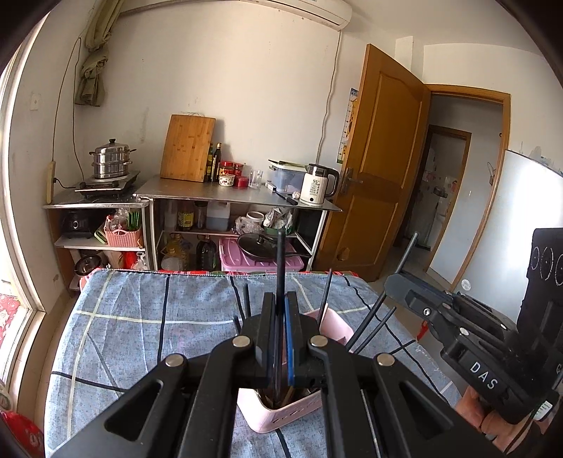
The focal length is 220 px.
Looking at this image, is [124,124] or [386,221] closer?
[124,124]

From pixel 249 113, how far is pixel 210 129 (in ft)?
0.94

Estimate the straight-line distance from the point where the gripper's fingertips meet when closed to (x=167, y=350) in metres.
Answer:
0.29

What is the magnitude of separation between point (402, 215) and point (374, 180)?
1.751 ft

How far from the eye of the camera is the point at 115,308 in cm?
33.3

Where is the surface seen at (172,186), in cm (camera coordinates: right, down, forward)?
(-60.7, -32.3, 111.3)

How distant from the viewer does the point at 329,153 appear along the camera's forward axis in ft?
5.21

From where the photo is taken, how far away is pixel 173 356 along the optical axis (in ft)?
0.21

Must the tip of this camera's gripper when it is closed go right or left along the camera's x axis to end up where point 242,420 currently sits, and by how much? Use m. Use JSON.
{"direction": "left", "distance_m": 0.050}

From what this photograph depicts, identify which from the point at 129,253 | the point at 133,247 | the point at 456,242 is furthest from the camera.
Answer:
the point at 456,242

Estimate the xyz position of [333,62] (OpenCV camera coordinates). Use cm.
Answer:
(42.5, -139.5, 120.5)

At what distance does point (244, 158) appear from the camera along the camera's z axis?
140.9 centimetres

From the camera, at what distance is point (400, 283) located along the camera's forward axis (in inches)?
5.05

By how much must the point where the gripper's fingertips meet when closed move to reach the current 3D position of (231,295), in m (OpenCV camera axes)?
(-0.104, 0.082, 0.333)

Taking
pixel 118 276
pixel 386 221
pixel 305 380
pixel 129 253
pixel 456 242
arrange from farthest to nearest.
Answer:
1. pixel 456 242
2. pixel 386 221
3. pixel 129 253
4. pixel 118 276
5. pixel 305 380

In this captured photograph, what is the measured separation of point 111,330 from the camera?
285mm

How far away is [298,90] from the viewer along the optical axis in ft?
4.17

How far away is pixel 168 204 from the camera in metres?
1.25

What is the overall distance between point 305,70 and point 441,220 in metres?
3.40

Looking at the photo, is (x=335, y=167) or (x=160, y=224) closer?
(x=160, y=224)

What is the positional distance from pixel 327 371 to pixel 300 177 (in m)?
1.36

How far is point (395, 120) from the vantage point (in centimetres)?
121.6

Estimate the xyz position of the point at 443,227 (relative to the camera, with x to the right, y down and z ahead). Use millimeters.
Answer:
(2119, -197, 2188)

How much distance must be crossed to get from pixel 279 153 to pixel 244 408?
4.946 ft

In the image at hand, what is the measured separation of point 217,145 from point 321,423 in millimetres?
1451

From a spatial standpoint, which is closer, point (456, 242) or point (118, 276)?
point (118, 276)

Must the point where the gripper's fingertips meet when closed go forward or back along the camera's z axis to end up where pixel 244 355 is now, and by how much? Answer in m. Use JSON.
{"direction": "back", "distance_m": 0.057}
